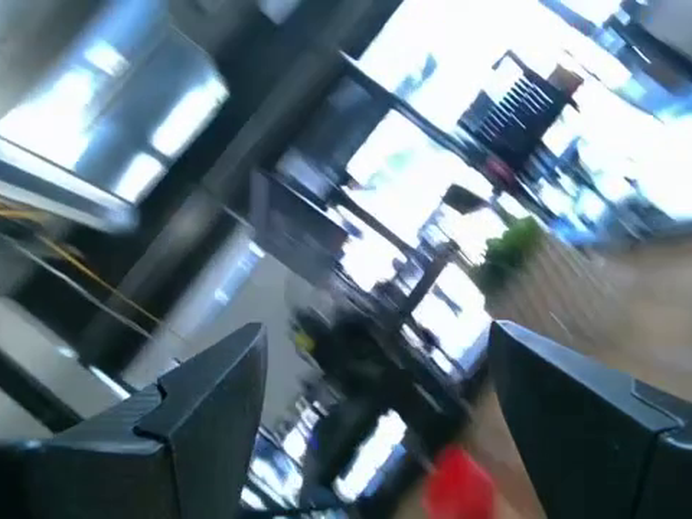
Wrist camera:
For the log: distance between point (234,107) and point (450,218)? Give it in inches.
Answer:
65.6 in
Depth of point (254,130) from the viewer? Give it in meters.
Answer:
3.212 m
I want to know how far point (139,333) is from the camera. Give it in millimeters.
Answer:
3478 mm
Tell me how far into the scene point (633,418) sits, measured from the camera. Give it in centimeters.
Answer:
6.3 cm
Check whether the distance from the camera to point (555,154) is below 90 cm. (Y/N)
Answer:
N
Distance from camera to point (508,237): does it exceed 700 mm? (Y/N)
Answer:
N
